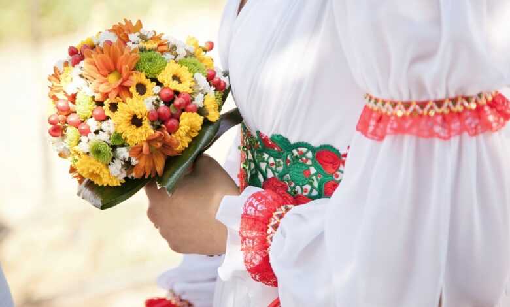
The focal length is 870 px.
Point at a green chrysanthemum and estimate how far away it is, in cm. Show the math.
Pixel: (151, 63)
Endpoints: (136, 63), (166, 63)
Span in the image = 166 - 136 = 30 px
True span: about 3.5 cm
Distance = focal length * true span / span in the image = 870 * 3.5 / 30 = 101.5 cm
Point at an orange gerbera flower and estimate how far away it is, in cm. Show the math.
Pixel: (110, 70)
Endpoints: (105, 98), (117, 40)
Span in the image = sqrt((117 - 105)^2 + (98 - 40)^2) = 59 px
True span: about 6.9 cm
Distance = focal length * true span / span in the image = 870 * 6.9 / 59 = 101.7 cm
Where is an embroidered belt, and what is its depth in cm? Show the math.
Pixel: (290, 166)
Endpoints: (240, 153), (341, 176)
Span in the image = sqrt((341 - 240)^2 + (176 - 153)^2) = 104 px
True span: about 11.8 cm
Distance = focal length * true span / span in the image = 870 * 11.8 / 104 = 98.7 cm
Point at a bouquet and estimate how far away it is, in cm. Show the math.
Pixel: (134, 110)
Endpoints: (68, 161), (212, 46)
Span in the image = sqrt((212 - 68)^2 + (161 - 46)^2) = 184 px
True span: about 21.6 cm
Distance = focal length * true span / span in the image = 870 * 21.6 / 184 = 102.1 cm
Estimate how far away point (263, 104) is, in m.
0.97
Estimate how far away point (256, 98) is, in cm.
96.9
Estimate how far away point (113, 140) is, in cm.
100.5
